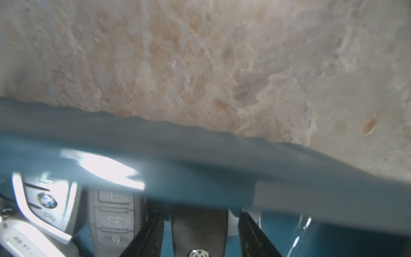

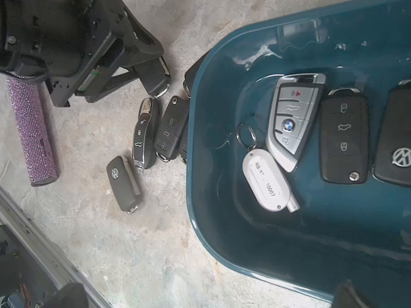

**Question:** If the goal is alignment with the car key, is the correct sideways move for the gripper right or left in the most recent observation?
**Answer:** right

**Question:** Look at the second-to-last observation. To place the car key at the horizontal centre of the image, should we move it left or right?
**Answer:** right

